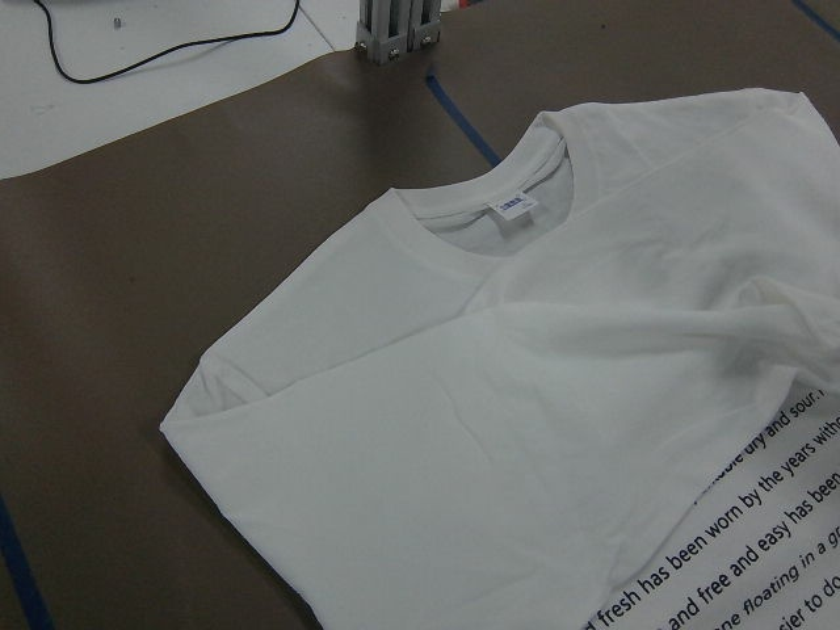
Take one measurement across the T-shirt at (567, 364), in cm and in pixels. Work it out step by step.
Actual size: about 28.6 cm
Edges: (407, 190), (692, 500)
Apparent size = sqrt((692 - 407)^2 + (500 - 190)^2) = 421 px
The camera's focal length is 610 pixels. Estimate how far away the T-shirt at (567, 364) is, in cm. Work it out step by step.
Distance = focal length * actual size / apparent size = 610 * 28.6 / 421 = 41.4 cm
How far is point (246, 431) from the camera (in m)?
0.368
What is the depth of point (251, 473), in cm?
35.8
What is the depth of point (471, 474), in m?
0.368
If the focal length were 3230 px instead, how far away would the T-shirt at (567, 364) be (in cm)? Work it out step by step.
Distance = focal length * actual size / apparent size = 3230 * 28.6 / 421 = 219.4 cm
